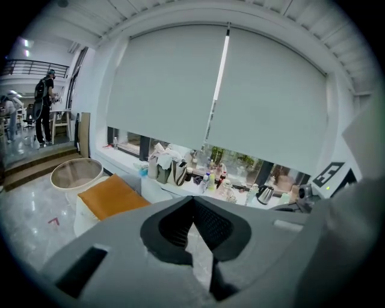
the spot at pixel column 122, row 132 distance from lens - 149.7 centimetres.
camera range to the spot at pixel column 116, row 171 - 110.9 centimetres.
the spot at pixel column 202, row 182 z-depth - 89.1 centimetres.
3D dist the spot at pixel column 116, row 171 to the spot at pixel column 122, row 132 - 81.3 centimetres.
